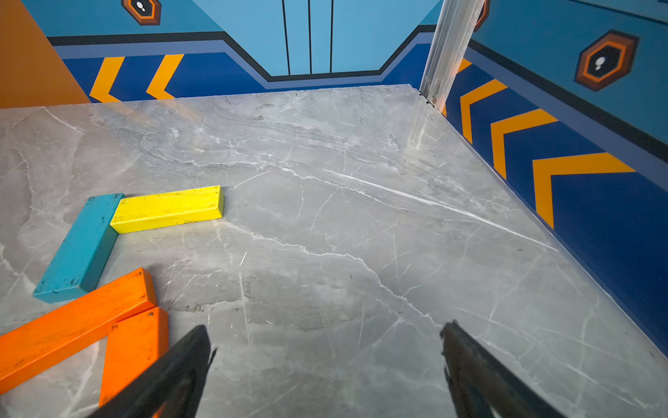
The actual distance between the blue block near (70, 277) and the orange block near (61, 333) is close to 1.6 inches.
Edge to edge, the blue block near (70, 277) spans 1.5 inches.
Width-wise, the yellow block near (165, 209) comes in at 1.2 inches.
Between the yellow block near (165, 209) and the orange block near (61, 333), the one that comes first in depth is the orange block.
